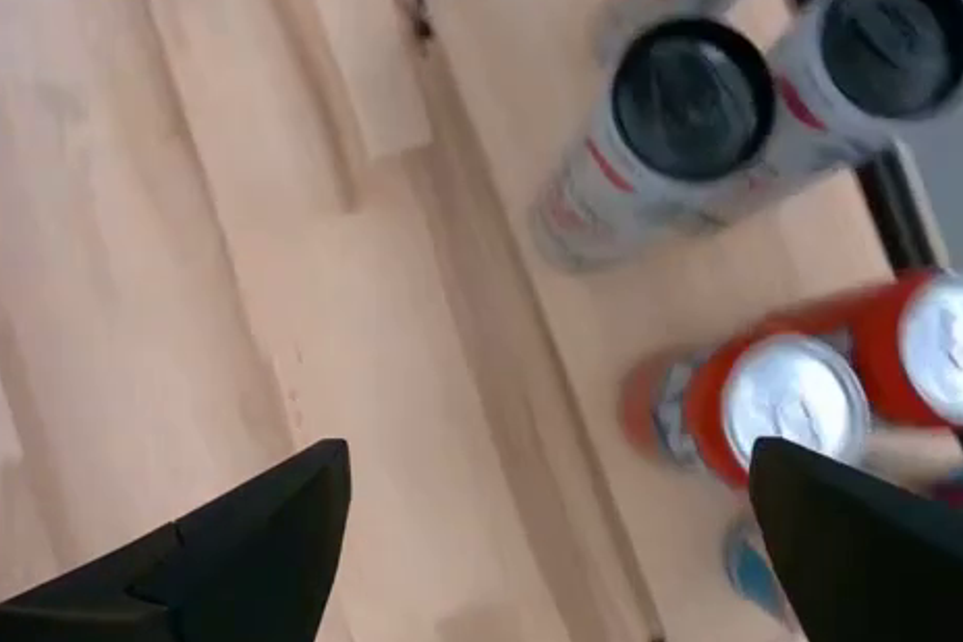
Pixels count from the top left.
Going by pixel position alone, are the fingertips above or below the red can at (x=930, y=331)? below
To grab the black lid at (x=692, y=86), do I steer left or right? right
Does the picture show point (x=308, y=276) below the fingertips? no
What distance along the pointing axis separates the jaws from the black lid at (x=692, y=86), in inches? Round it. 5 in
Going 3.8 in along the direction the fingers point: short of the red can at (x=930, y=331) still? yes
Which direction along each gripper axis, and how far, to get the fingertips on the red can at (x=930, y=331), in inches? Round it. 6 in to the right; 1 in down; 6 in forward
